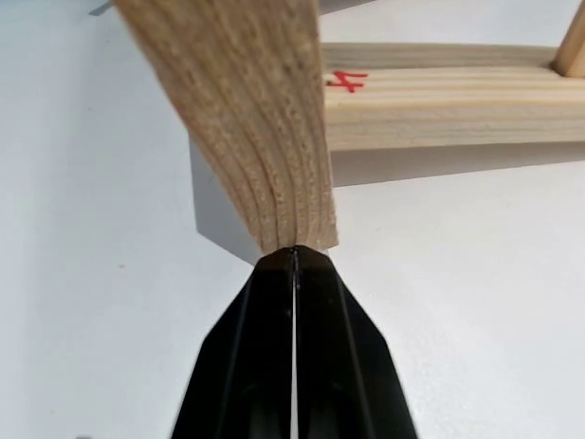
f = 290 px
How far from pixel (23,402) is pixel (565,104), in inches?
Answer: ~8.8 in
How far does pixel (260,68) sit from pixel (206,236), in inches?
Answer: ~3.0 in
How far away from the viewer does pixel (206,236) sit, in inches?
Answer: ~4.8 in
does the camera sit more than 1.1 in from pixel (260,68)
Answer: yes
